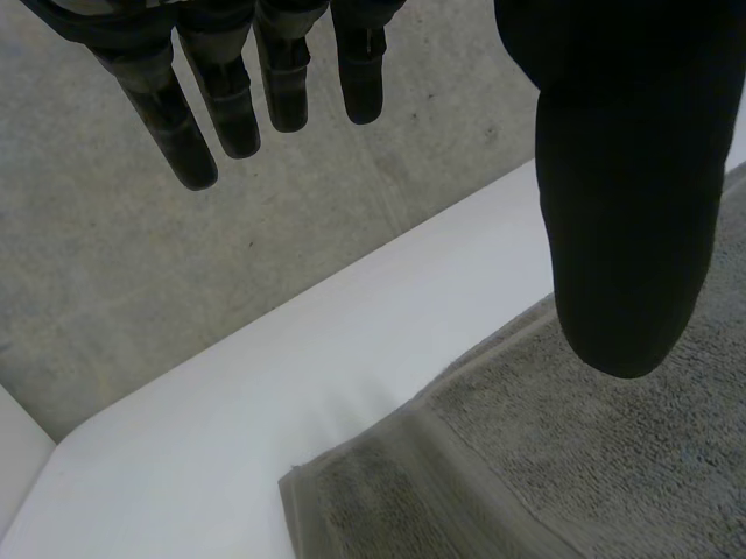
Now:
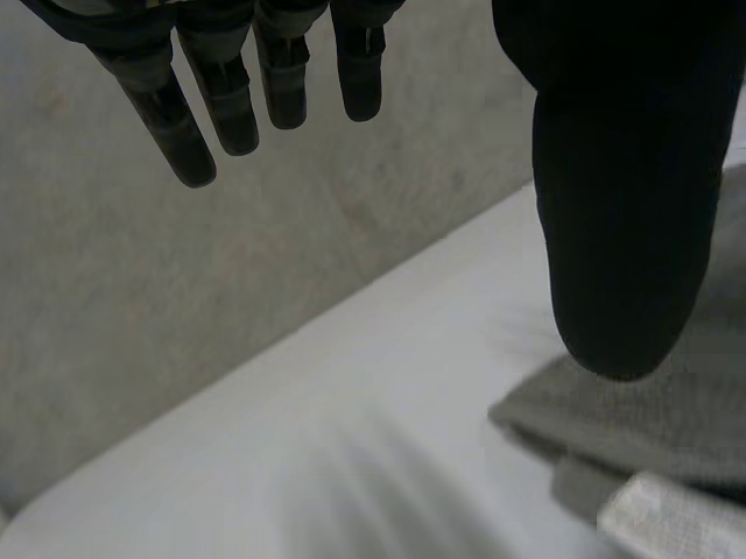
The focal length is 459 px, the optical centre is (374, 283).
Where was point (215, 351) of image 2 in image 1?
[246, 295]
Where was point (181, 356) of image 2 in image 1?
[213, 299]
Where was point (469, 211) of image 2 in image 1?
[500, 167]
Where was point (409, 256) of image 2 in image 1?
[438, 210]
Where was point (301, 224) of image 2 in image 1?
[333, 172]
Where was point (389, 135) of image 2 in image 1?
[425, 85]
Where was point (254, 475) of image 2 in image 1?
[290, 407]
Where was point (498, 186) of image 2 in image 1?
[531, 143]
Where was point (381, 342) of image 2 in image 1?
[412, 290]
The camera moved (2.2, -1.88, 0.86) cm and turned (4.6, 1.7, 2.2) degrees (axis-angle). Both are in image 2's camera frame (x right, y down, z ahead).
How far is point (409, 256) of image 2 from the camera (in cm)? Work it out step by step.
In image 1: (438, 210)
Lens distortion: small
With the camera's turn undone = (438, 210) rotated by (-4.6, -1.7, -2.2) degrees = (422, 245)
Shift in x = 422 - 409 = 13 px
Pixels from centre = 422 - 374 = 48 px
Depth = (focal length × move right - pixels from centre × move ahead) / shift = (459 × 2.2 - 48 × 0.86) / 13 = (1009.8 - 41.28) / 13 = 968.52 / 13 = 74.5 cm
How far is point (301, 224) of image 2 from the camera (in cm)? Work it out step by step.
In image 1: (333, 172)
Lens distortion: small
With the camera's turn undone = (333, 172) rotated by (-4.6, -1.7, -2.2) degrees = (317, 212)
Shift in x = 317 - 301 = 16 px
Pixels from centre = 317 - 374 = -57 px
Depth = (focal length × move right - pixels from centre × move ahead) / shift = (459 × 2.2 - (-57) × 0.86) / 16 = (1009.8 - (-49.02)) / 16 = 1058.82 / 16 = 66.2 cm
